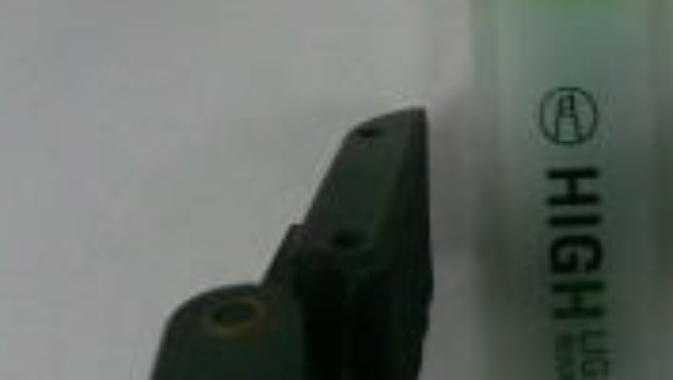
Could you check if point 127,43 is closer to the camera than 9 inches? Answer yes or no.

yes

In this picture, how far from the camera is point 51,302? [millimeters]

It's roughly 143 millimeters from the lens.

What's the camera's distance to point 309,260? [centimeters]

Point 309,260 sits about 7.1 centimeters away.

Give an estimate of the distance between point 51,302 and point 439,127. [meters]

It's about 0.067 meters.

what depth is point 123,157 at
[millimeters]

Approximately 135 millimeters.

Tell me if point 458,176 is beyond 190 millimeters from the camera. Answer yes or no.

no

